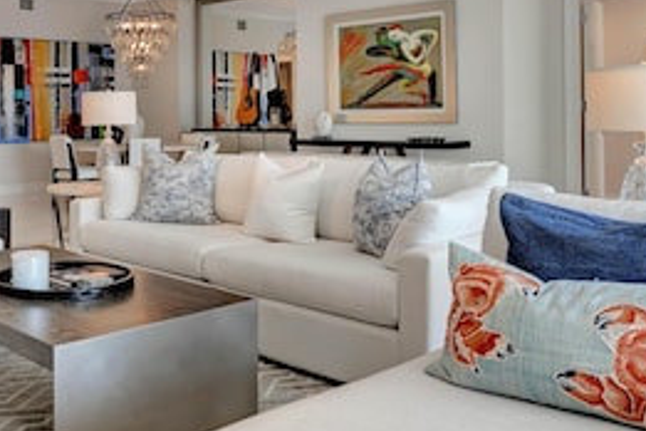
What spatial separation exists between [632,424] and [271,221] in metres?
2.48

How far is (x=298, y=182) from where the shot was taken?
4.08 metres

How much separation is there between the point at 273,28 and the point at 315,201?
8314mm

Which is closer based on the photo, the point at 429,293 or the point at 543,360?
the point at 543,360

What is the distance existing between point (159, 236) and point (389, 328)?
1519mm

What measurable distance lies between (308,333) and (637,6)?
579cm

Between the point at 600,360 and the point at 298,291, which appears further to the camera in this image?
the point at 298,291

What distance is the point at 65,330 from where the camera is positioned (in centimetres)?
238

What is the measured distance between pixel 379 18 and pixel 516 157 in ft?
5.58

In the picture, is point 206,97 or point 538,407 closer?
point 538,407

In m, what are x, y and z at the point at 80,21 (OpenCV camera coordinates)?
(-3.26, -2.62, 10.17)

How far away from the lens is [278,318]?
3531 millimetres

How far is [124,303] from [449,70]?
500cm

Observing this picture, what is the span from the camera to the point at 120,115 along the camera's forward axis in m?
5.98

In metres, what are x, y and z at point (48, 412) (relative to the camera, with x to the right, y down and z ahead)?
(-1.02, 0.73, 2.87)

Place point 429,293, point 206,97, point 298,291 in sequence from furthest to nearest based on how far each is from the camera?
point 206,97 → point 298,291 → point 429,293

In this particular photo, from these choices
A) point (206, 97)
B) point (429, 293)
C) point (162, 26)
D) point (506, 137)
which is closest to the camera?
point (429, 293)

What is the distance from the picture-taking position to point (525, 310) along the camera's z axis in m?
1.84

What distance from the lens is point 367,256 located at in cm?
362

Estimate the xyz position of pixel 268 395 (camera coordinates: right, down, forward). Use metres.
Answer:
(-0.23, 0.70, 3.22)

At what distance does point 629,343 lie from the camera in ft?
5.77

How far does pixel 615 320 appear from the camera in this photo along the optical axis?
1770 millimetres

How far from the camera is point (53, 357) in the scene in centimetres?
222
